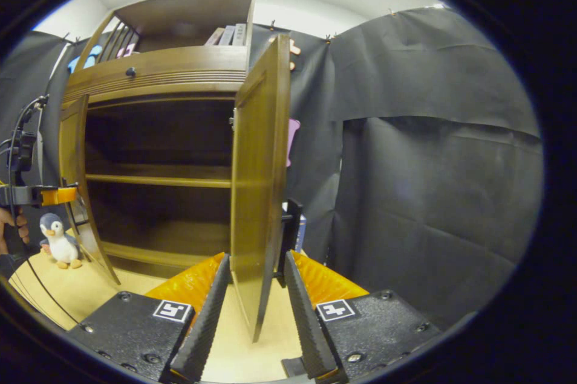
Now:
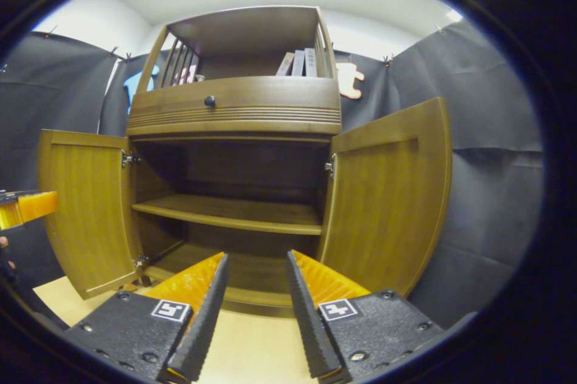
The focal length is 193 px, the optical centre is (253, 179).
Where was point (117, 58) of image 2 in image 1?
[67, 43]
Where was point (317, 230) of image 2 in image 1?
[226, 183]
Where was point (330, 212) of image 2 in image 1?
[233, 163]
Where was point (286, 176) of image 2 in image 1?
[207, 140]
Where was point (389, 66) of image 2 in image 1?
[330, 43]
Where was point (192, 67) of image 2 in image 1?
[131, 45]
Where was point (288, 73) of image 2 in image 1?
[214, 45]
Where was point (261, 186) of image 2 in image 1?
[184, 151]
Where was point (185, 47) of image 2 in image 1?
[127, 28]
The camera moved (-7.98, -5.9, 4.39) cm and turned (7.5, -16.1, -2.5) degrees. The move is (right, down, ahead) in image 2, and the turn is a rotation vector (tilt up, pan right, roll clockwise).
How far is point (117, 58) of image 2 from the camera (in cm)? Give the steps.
Match in image 1: (67, 43)
Lens distortion: too large to triangulate
Depth by eye ≈ 77.6 cm
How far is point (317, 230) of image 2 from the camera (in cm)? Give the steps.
Match in image 1: (226, 183)
Lens distortion: too large to triangulate
Depth by eye ≈ 39.4 cm
